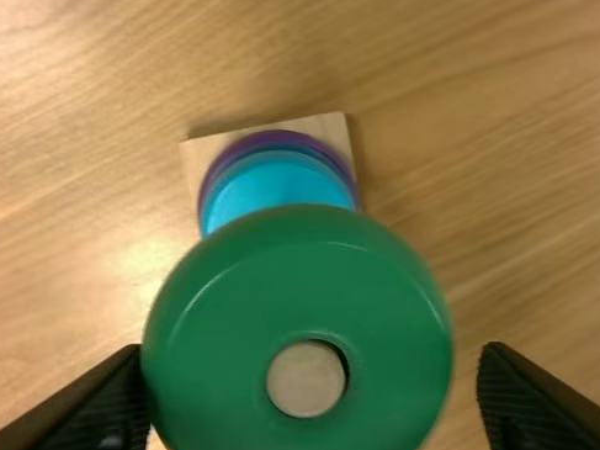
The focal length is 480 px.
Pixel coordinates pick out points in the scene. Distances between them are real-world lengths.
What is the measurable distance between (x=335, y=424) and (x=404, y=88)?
0.208 metres

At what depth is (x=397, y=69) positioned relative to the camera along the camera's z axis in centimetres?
25.4

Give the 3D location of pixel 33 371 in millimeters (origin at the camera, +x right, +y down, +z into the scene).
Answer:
(-152, 84, 279)

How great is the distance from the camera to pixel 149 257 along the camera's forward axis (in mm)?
268

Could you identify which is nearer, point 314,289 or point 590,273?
point 314,289

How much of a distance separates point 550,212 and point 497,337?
8.2 centimetres

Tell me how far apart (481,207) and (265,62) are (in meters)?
0.146

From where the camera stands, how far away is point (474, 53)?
0.255 metres

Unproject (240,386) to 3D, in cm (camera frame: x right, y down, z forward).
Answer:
(-1.0, 2.8, 8.4)

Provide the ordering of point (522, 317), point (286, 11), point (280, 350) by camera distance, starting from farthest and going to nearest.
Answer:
point (522, 317)
point (286, 11)
point (280, 350)

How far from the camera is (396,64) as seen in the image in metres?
0.254

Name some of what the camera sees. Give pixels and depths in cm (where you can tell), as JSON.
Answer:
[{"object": "dark green ring", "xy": [222, 411]}, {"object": "peg", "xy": [304, 380], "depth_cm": 8.6}, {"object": "light blue ring", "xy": [279, 186]}]

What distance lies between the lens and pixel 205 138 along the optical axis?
0.241m

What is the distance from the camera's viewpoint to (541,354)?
30.0cm

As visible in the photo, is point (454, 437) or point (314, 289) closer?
point (314, 289)

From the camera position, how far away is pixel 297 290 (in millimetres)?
83

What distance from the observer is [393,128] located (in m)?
0.261

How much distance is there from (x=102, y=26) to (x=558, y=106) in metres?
0.248
